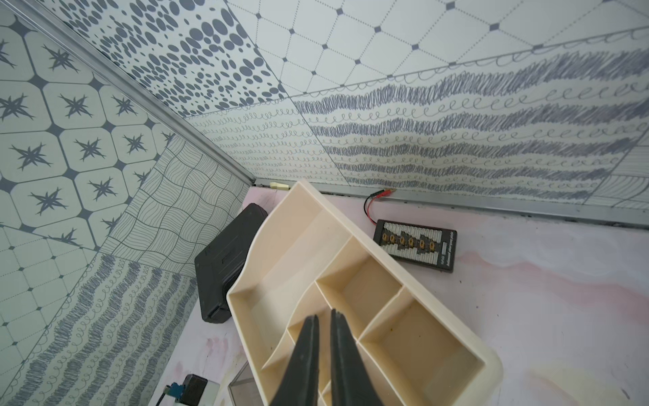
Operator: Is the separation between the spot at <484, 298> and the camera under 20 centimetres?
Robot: nope
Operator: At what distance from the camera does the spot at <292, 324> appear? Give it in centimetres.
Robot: That's 20 centimetres.
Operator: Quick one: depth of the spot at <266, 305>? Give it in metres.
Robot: It's 0.25 metres away.
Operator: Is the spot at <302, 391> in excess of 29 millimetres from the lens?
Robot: yep
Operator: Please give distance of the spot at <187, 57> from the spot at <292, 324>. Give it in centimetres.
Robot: I get 43 centimetres.
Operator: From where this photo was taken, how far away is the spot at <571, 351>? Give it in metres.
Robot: Approximately 0.29 metres.
